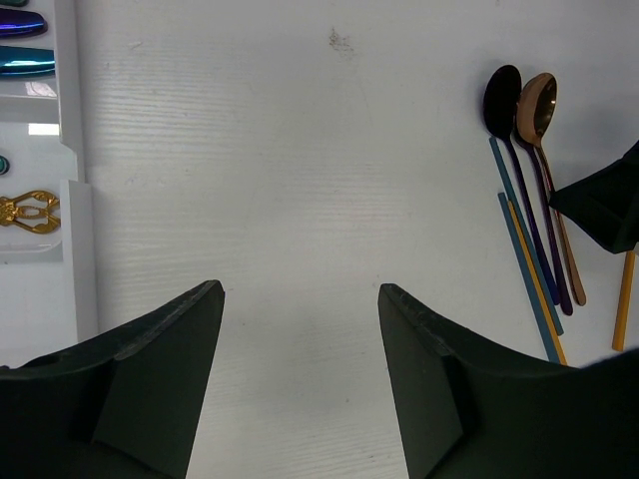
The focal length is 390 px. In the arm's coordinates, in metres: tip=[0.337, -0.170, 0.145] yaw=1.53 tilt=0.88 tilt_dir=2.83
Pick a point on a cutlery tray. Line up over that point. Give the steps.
Cutlery tray: at (80, 249)
Spot straight below the gripper: (252, 262)
Error right in the picture ≈ -0.099 m
Error up in the picture ≈ 0.011 m
Picture right, in the arm's axes = (cos(yaw), sin(yaw)) = (cos(1.53), sin(1.53)) = (0.041, 0.999)
Picture up, in the arm's axes = (-sin(yaw), cos(yaw)) = (-0.999, 0.041)
Move = error right * picture right + error up * picture up = -0.099 * (0.041, 0.999) + 0.011 * (-0.999, 0.041) = (-0.015, -0.098) m
Goal = tip + move = (0.337, -0.170) + (-0.015, -0.098) = (0.322, -0.268) m
Length of the move = sqrt((-0.015)^2 + (-0.098)^2) = 0.099 m
Lined up already (within 0.02 m)? 0.099 >= 0.02, so no
